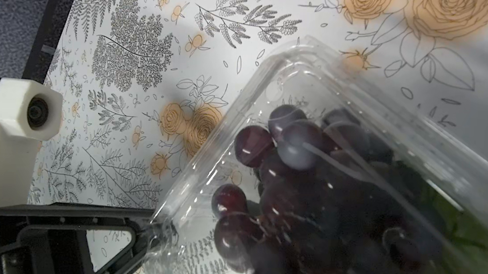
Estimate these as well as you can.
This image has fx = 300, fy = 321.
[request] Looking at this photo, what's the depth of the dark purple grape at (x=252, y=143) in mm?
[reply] 149
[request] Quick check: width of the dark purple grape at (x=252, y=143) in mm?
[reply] 17
